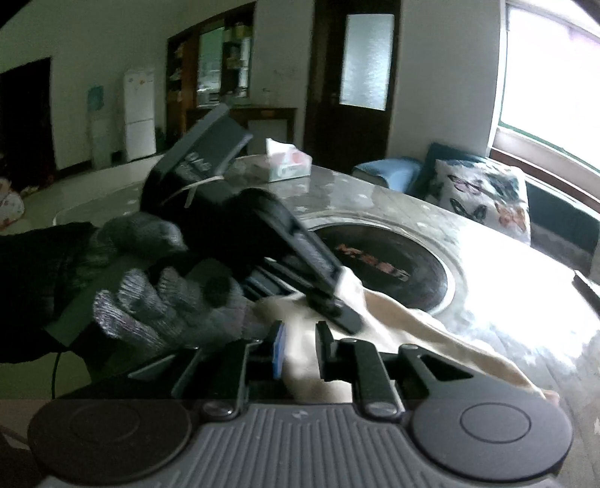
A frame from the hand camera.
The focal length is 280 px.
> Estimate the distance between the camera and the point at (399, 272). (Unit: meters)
The camera is separated from the point at (399, 272) by 0.358 m.
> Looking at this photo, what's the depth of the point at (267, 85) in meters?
The distance between the lens and the point at (267, 85) is 2.456 m.
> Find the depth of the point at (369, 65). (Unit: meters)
Judging by eye, the point at (369, 65) is 2.103 m from the camera.
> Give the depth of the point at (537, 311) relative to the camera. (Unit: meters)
Relative to the camera, the point at (537, 311) sits at a depth of 0.292 m.
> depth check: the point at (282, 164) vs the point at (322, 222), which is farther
Depth comparison of the point at (282, 164) and the point at (322, 222): the farther is the point at (282, 164).
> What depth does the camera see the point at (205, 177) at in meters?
From the viewpoint of this photo, the point at (205, 177) is 0.155 m away.
